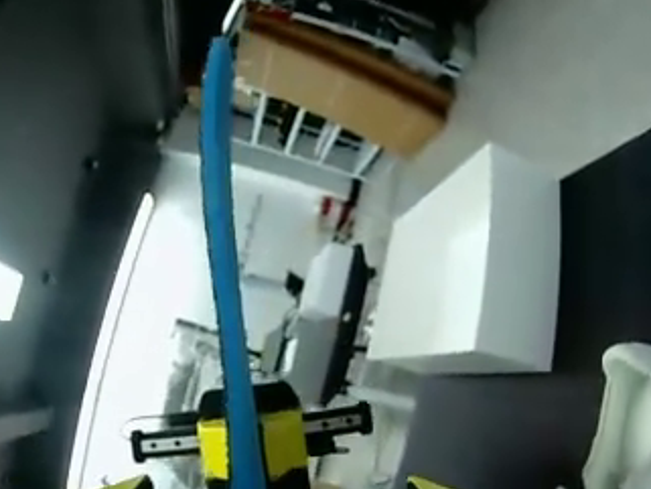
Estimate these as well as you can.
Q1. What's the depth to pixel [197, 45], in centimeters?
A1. About 450.0 cm.

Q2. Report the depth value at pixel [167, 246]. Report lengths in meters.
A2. About 4.641 m.

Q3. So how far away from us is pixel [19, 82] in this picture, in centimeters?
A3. About 261.8 cm.

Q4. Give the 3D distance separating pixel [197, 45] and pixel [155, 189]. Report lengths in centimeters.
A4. About 180.6 cm.

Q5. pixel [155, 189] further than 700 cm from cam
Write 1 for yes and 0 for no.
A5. 0

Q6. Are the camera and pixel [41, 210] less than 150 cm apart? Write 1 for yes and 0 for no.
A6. 0

